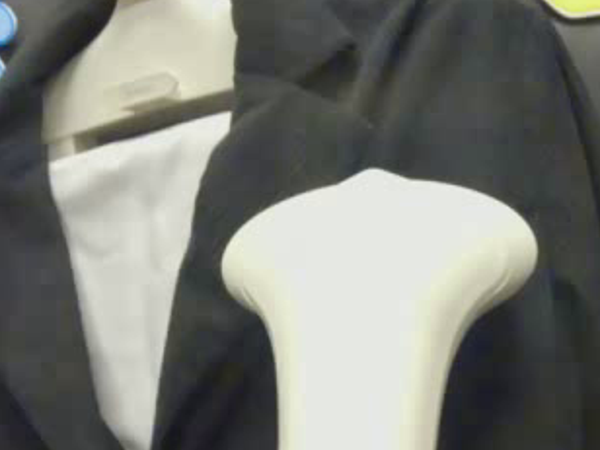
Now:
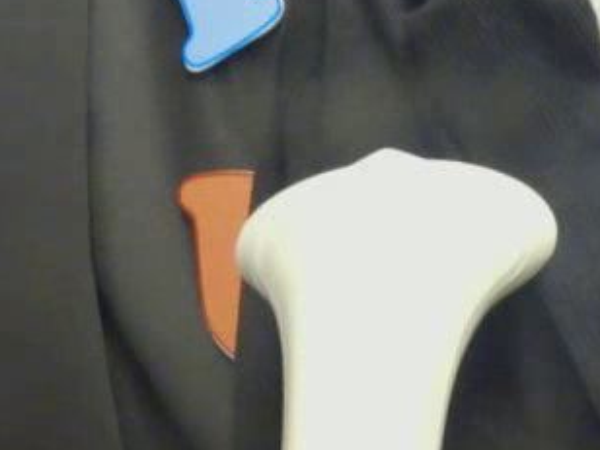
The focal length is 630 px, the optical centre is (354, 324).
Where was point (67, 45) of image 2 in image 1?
out of view
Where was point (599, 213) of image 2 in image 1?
[62, 343]
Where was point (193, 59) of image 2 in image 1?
out of view
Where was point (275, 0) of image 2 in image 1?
hidden
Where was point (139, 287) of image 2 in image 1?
out of view
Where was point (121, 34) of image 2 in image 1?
out of view
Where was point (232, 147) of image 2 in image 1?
out of view
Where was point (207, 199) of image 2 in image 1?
out of view
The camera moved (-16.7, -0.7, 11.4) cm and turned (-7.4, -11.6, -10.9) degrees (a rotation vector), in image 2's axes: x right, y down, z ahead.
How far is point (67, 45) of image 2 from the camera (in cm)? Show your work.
Same point in image 1: out of view, so can't triangulate
Depth by eye: about 76.7 cm
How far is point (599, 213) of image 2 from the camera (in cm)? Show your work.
Same point in image 1: (62, 343)
Lens distortion: too large to triangulate
Depth by eye: about 20.2 cm
